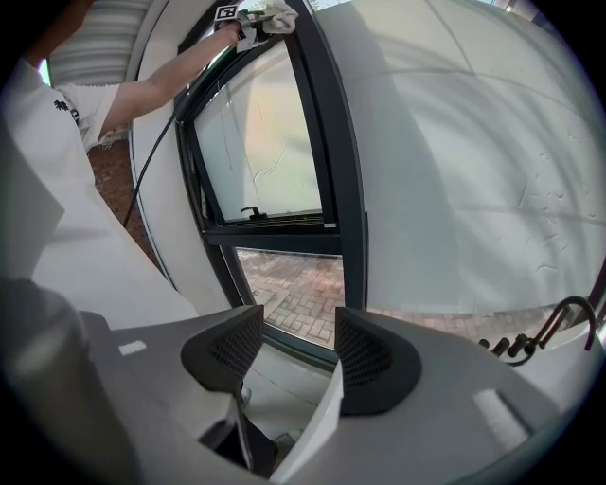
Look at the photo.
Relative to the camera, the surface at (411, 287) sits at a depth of 40.1 cm.
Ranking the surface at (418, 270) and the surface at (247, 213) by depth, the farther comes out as the surface at (247, 213).
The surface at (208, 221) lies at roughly 79.2 cm from the camera.
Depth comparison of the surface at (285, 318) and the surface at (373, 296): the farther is the surface at (285, 318).
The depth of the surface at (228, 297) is 94.2 cm.
